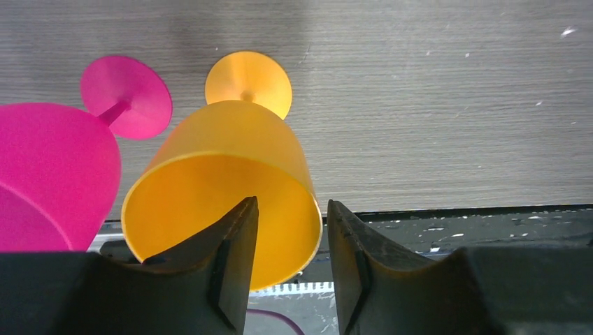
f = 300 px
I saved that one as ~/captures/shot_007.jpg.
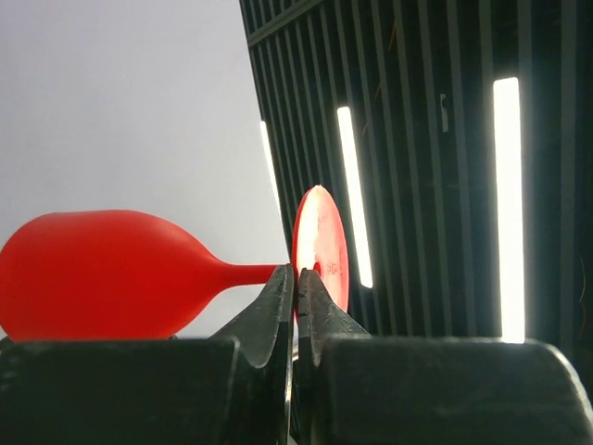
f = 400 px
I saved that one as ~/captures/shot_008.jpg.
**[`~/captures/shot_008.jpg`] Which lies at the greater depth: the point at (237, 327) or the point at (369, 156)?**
I think the point at (369, 156).

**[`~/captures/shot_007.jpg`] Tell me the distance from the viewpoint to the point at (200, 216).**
It's about 16.9 cm away.

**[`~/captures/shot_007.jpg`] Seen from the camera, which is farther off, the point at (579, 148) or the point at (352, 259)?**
The point at (579, 148) is deeper.

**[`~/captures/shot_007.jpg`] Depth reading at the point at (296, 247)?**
Its depth is about 14.9 cm.

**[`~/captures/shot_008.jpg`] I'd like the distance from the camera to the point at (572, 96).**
I'd say 138.5 cm.

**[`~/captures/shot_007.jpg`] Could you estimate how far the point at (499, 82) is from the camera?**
Somewhere near 26.9 cm.

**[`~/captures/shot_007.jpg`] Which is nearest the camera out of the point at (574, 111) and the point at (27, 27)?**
The point at (27, 27) is closest.

